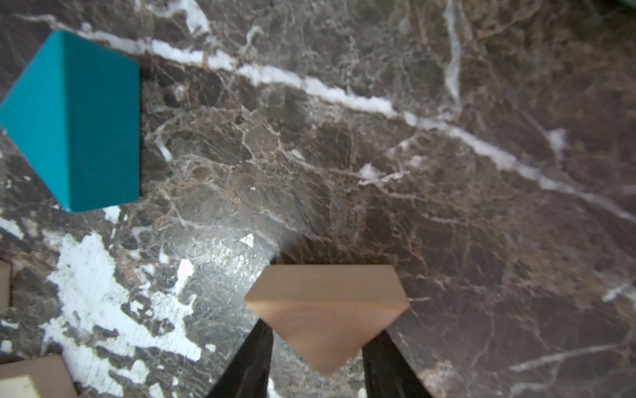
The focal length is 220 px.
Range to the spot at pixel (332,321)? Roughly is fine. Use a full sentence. The spot at pixel (332,321) appears at a camera distance of 8cm.
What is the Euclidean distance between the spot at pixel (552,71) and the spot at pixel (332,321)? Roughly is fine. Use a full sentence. The vector from the spot at pixel (552,71) to the spot at pixel (332,321) has a length of 12cm.
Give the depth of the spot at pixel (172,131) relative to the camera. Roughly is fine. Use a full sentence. Seen from the camera, the spot at pixel (172,131) lies at a depth of 10cm.
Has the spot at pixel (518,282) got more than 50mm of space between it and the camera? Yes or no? yes
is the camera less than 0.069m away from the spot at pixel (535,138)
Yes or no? no
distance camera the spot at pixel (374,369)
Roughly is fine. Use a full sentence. Along the camera's viewing axis, the spot at pixel (374,369) is 8cm out.
